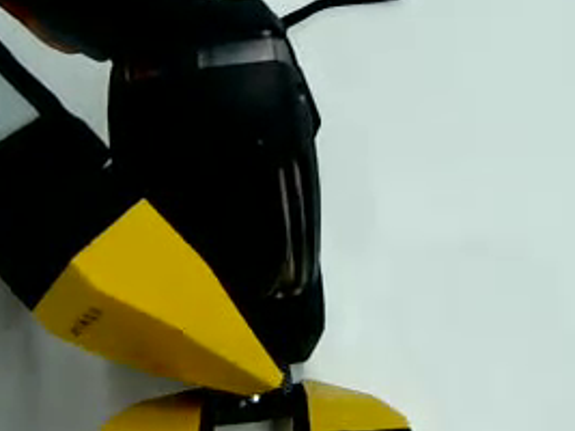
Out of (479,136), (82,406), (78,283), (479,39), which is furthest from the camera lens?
(479,39)

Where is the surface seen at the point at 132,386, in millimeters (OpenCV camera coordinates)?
(-48, 55, 131)

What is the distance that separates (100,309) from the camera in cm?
6.9

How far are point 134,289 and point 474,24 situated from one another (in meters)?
0.256

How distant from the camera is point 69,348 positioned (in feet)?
0.450

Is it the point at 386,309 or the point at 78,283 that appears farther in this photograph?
the point at 386,309

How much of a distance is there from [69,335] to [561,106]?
0.236 metres

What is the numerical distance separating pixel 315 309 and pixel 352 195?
0.065 metres

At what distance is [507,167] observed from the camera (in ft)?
0.588

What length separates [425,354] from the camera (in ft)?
0.446

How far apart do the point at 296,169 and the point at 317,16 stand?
0.614 feet

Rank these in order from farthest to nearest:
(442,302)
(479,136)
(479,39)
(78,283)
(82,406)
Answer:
(479,39), (479,136), (442,302), (82,406), (78,283)

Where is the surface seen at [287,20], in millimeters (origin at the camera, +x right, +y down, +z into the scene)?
(1, -108, 236)

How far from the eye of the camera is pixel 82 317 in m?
0.070

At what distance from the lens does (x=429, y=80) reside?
211 mm

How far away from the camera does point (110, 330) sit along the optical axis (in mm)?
72

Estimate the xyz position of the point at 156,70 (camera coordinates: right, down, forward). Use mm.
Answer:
(-28, -31, 91)

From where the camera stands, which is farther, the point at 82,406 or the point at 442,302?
the point at 442,302

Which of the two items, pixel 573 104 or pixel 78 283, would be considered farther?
pixel 573 104

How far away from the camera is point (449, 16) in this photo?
24.9cm

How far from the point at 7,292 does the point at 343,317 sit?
0.124 metres

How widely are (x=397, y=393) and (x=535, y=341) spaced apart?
5.2 cm

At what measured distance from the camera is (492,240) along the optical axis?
159mm
